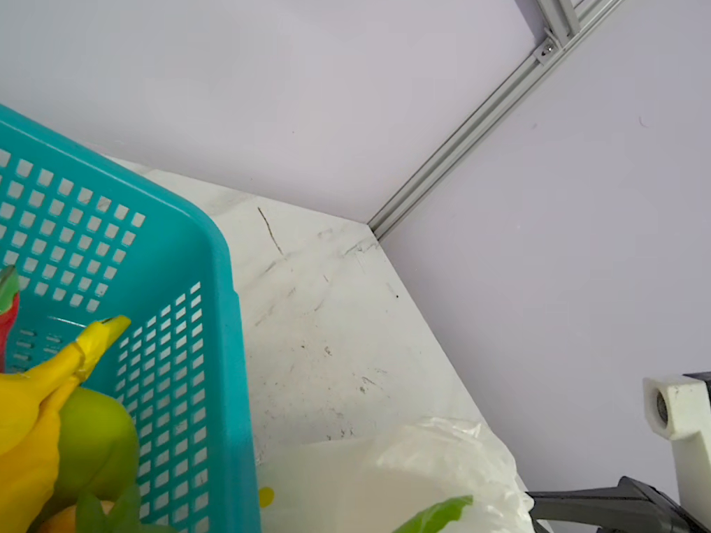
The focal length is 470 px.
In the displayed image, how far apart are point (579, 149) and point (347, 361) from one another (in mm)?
457

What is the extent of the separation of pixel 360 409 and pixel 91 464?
0.32 meters

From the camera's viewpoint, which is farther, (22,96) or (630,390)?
(630,390)

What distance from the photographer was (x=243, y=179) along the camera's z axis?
610 mm

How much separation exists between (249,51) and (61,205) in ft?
0.89

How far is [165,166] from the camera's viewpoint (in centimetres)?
52.7

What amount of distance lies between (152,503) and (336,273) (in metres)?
0.43

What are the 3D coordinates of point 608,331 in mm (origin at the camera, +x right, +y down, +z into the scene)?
(351, 88, 672)

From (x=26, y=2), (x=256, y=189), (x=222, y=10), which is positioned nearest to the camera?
(x=26, y=2)

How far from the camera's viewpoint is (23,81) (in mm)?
383

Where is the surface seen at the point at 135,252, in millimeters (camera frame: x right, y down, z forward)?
(-144, -8, 302)

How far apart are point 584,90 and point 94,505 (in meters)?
0.76

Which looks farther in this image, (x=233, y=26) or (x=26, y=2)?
(x=233, y=26)

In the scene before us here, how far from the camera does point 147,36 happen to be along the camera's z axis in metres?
0.41

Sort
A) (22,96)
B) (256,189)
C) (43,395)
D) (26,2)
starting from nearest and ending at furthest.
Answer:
(43,395) < (26,2) < (22,96) < (256,189)

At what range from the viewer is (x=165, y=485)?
0.734ft

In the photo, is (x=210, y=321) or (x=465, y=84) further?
(x=465, y=84)

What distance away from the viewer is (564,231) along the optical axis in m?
0.71

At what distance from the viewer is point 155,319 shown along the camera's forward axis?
0.30 meters

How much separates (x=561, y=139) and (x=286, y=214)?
0.42 metres

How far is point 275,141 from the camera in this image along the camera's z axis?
0.59 m

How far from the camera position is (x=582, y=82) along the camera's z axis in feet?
2.35

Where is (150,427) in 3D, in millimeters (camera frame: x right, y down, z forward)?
(-119, 88, 261)
